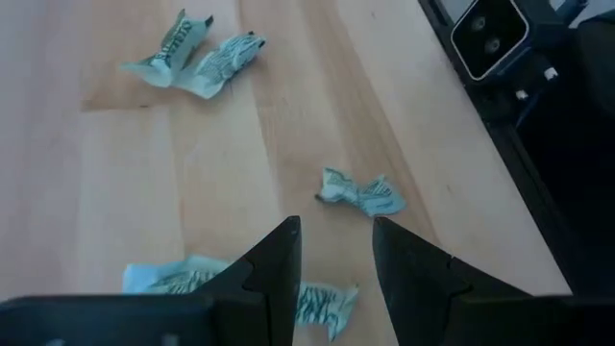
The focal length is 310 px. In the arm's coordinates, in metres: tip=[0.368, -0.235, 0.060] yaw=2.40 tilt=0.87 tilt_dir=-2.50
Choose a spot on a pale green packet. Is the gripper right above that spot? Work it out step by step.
Pale green packet: pixel (204, 77)
Where the gripper would land: (312, 259)
Error right in the image ≈ -0.062 m
Error up in the image ≈ 0.093 m
Image right, in the arm's axes = (cos(yaw), sin(yaw)) = (cos(2.40), sin(2.40)) = (-0.737, 0.675)
Image up, in the arm's axes = (-sin(yaw), cos(yaw)) = (-0.675, -0.737)
Move = error right · image right + error up · image up = -0.062 · (-0.737, 0.675) + 0.093 · (-0.675, -0.737) = (-0.017, -0.110) m
Target = tip + move = (0.368, -0.235) + (-0.017, -0.110) = (0.351, -0.345) m
Length of the move = √((-0.017)² + (-0.110)²) = 0.111 m
Lined up (within 0.02 m)? 0.111 ≥ 0.02, so no
